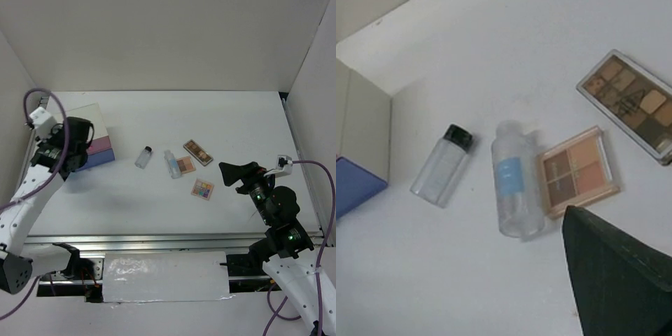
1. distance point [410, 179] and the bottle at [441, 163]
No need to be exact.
I'd say 92 mm.
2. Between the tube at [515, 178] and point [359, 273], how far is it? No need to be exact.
Straight line: 265 mm.
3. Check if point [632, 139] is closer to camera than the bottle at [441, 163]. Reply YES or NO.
YES
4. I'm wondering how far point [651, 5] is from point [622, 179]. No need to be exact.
Straight line: 188 mm.
